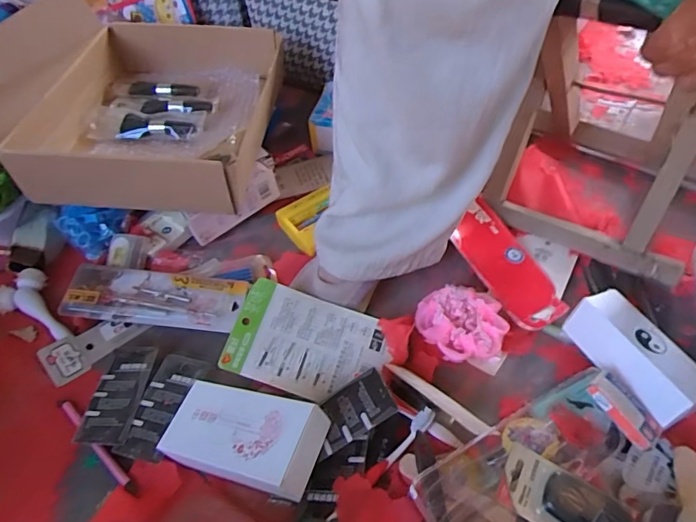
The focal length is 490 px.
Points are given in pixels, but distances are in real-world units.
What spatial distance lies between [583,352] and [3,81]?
0.94m

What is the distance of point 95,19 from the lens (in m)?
0.96

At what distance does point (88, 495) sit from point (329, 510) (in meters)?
0.23

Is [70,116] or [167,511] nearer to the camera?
[167,511]

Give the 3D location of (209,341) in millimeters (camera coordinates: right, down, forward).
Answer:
(-158, 92, 561)

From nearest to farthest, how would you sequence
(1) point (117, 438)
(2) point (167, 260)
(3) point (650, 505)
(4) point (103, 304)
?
(3) point (650, 505)
(1) point (117, 438)
(4) point (103, 304)
(2) point (167, 260)

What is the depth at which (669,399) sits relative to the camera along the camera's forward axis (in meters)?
0.44

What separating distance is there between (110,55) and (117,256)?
1.171 ft

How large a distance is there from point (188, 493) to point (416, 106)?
0.41 m

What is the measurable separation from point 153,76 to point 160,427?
567 mm

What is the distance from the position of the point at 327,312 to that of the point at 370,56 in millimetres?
268

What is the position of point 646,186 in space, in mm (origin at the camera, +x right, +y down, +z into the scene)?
(408, -102, 671)

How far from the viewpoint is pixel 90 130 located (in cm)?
69.5

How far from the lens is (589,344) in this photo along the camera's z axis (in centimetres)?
49.5

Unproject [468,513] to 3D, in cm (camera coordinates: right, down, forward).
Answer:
(9.7, 20.3, 39.3)

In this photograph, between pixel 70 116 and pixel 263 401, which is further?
pixel 70 116

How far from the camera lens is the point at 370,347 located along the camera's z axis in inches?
20.61

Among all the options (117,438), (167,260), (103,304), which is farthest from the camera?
(167,260)

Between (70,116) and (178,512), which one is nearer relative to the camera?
(178,512)

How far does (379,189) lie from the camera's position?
1.586ft

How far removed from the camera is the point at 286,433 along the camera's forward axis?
0.42m

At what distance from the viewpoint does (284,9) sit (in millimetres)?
786

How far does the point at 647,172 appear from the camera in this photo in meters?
0.67
